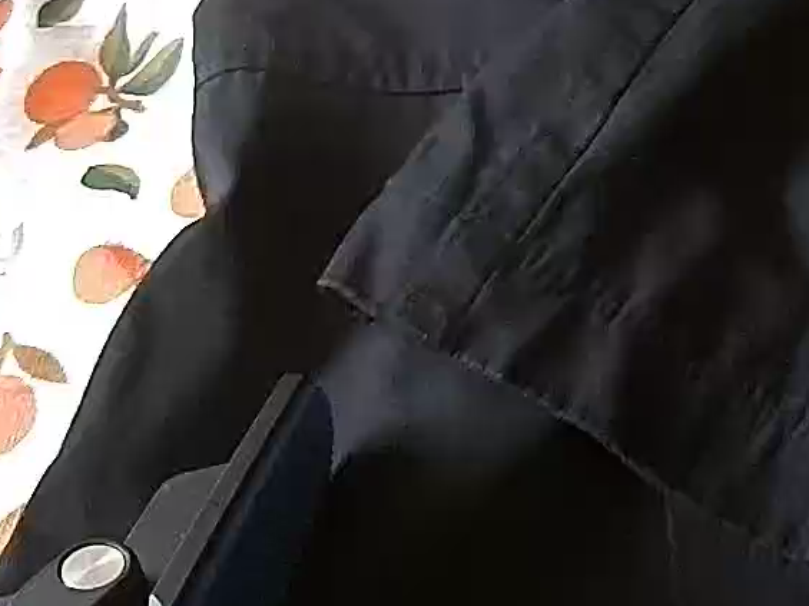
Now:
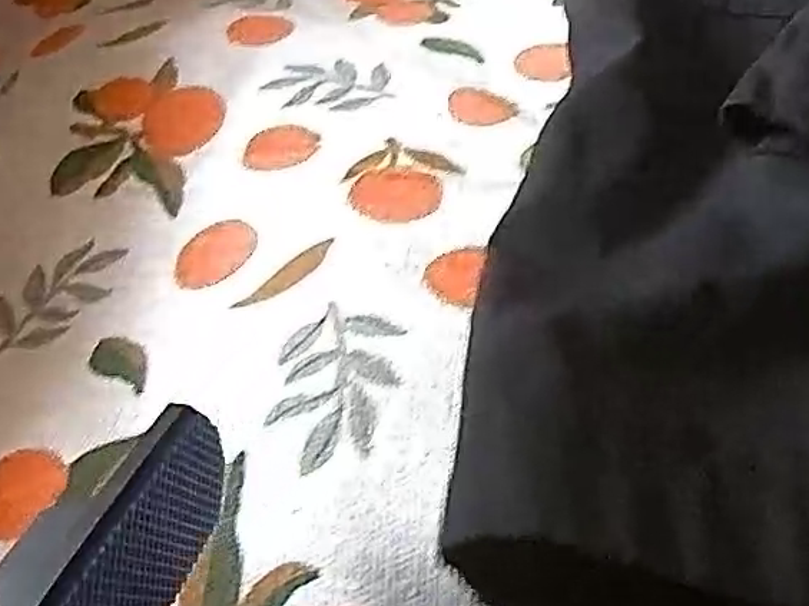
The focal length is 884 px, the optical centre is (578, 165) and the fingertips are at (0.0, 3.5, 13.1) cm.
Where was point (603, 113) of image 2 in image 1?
[176, 308]
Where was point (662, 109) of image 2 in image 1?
[249, 290]
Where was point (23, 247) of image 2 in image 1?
out of view
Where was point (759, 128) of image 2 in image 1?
[361, 317]
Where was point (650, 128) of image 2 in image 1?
[233, 326]
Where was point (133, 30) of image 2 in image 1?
out of view
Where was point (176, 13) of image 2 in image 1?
out of view
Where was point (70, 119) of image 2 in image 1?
out of view
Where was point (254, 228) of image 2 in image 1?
out of view
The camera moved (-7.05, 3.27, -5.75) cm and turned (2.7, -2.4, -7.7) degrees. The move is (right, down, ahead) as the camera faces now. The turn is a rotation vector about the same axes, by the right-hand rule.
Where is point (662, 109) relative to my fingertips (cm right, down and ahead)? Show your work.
Same point in image 1: (249, 290)
Lens distortion: large, but it mostly cancels out here
Without the rotation = (249, 290) rotated by (-2.7, 2.4, 7.7) degrees = (272, 288)
Disparity in x = 272 − 662 = -390 px
Pixels from centre = 272 − 578 = -306 px
Depth = (focal length × move right − pixels from centre × move ahead) / disparity = (884 × (-7.05) − (-306) × (-5.75)) / (-390) = (-6232.2 − 1759.5) / (-390) = -7991.7 / (-390) = 20.5 cm
Right of the camera = (x − centre x) × depth / focal length = (662 − 578) × 20.5 / 884 = 1.9 cm
Down from the camera = (y − centre y) × depth / focal length = (109 − 165) × 20.5 / 884 = -1.3 cm
From the fingertips = (right, down, depth) − fingertips = (1.9, -1.3, 20.5) − (0.0, 3.5, 13.1) = (1.9, -4.8, 7.4) cm
Between the fingers? no
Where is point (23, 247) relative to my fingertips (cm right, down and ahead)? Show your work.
Same point in image 1: out of view, so can't triangulate
Estimated depth ≈ 18.0 cm
Right of the camera ≈ -13.2 cm
Down from the camera ≈ 1.9 cm
From the fingertips = (right, down, depth) − fingertips = (-13.2, 1.9, 18.0) − (0.0, 3.5, 13.1) = (-13.2, -1.6, 4.9) cm
Between the fingers? no
